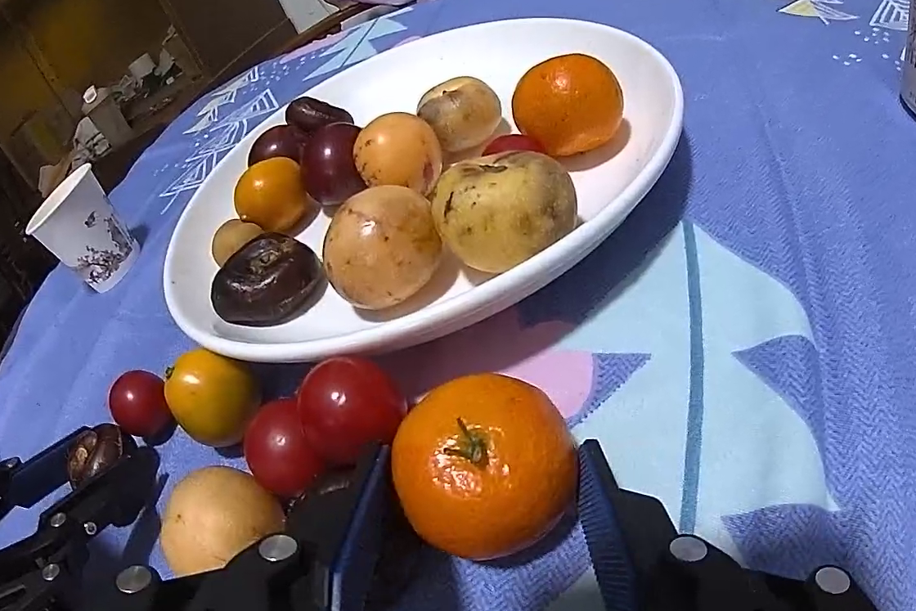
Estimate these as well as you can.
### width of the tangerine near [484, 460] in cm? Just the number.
4.1

